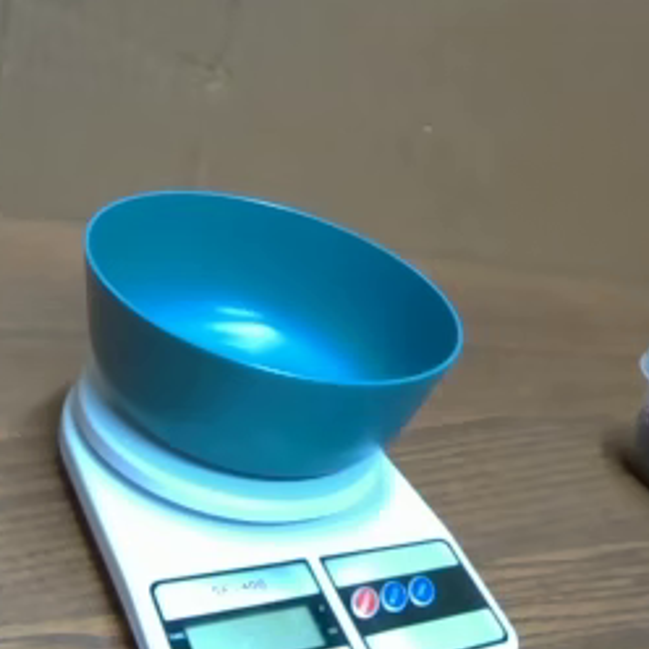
Width-wise, the round blue bowl comes in at 133 mm.
The estimated depth of the display from the camera is 308 mm.
